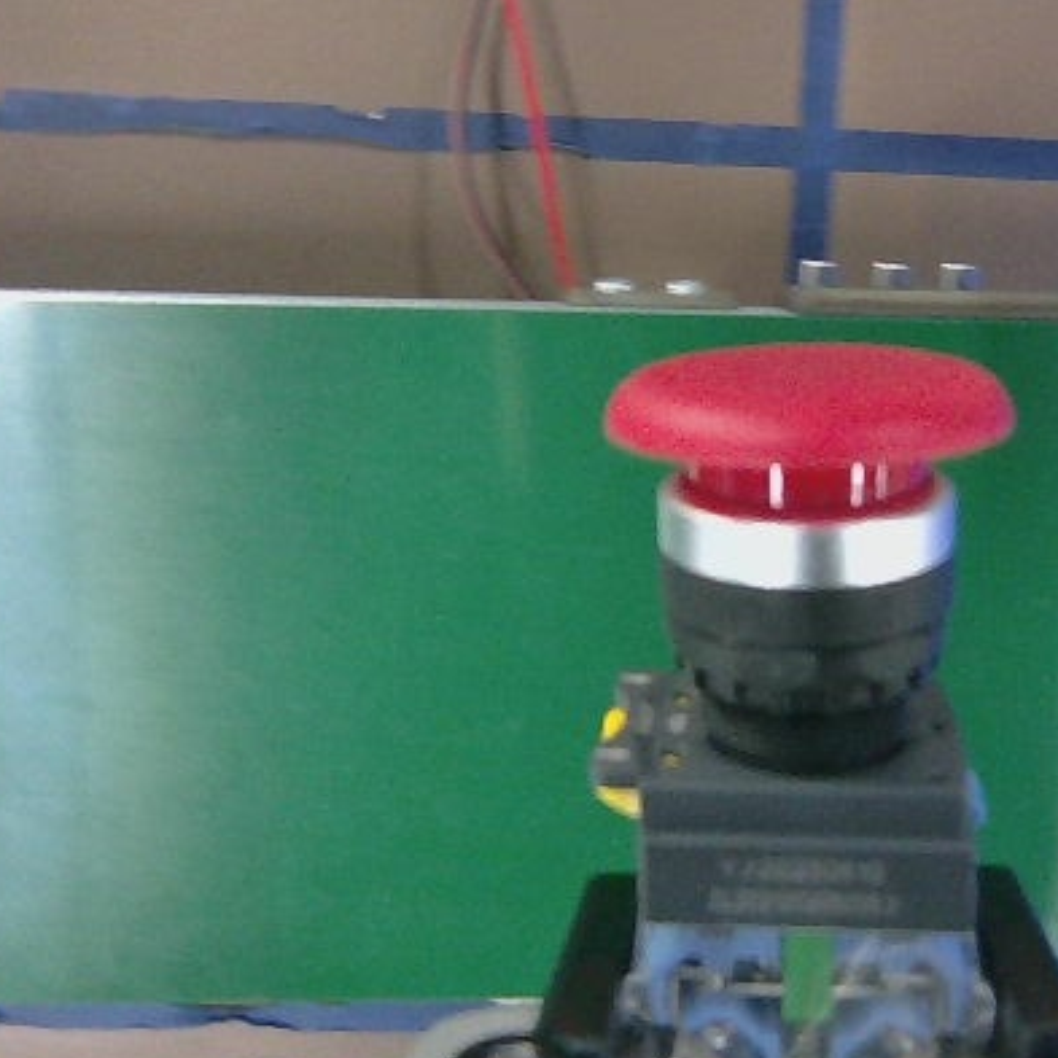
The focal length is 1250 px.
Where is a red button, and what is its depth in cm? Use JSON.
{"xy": [798, 432], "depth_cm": 11.8}
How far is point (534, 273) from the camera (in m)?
0.308
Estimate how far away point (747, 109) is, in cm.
30.4
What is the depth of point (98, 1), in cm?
29.0
